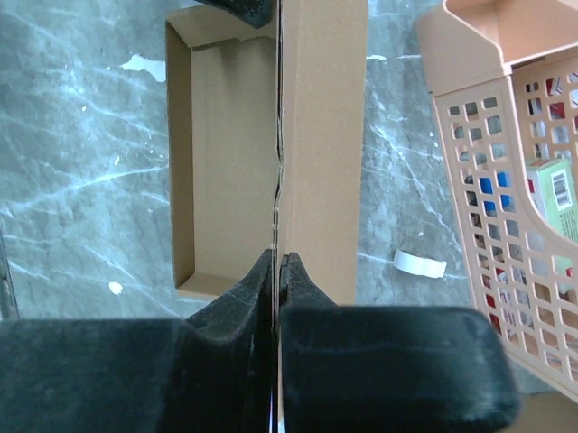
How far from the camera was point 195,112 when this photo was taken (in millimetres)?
267

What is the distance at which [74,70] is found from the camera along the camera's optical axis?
26.0 centimetres

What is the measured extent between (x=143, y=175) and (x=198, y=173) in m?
0.045

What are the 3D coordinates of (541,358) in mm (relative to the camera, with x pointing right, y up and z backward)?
(203, -120, -290)

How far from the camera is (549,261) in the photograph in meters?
0.251

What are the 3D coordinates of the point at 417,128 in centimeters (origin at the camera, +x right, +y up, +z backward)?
(11.1, 7.8, -32.3)

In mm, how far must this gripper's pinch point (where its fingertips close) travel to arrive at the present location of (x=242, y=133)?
140

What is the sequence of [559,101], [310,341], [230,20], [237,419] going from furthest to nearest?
[559,101]
[230,20]
[237,419]
[310,341]

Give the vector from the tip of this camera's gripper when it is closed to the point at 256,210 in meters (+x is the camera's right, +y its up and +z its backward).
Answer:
(-0.027, 0.019, -0.123)

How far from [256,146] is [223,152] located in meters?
0.026

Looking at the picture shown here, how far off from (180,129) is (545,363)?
0.344 meters

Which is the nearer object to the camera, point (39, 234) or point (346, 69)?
point (346, 69)

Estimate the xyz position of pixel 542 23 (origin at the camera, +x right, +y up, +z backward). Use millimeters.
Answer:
(198, 154, -283)

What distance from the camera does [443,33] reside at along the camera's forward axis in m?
0.276

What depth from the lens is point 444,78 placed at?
0.293 metres

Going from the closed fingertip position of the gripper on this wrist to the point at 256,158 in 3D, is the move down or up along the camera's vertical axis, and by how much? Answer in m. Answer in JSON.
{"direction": "up", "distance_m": 0.058}

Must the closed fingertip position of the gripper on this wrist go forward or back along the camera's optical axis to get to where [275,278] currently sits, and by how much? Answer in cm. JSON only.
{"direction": "back", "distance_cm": 3.6}

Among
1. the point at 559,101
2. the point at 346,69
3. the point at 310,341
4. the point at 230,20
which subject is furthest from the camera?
the point at 559,101

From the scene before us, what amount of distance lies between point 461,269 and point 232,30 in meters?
0.299

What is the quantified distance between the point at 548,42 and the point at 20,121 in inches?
16.18

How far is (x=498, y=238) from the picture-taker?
1.018 feet

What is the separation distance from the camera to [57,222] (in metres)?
0.271

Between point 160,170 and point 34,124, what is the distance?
9.3cm

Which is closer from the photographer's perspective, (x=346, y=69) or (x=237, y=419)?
(x=237, y=419)

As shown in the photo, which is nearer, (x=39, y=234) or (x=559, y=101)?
(x=39, y=234)

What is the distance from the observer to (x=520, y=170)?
0.823ft

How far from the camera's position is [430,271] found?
31.4 cm
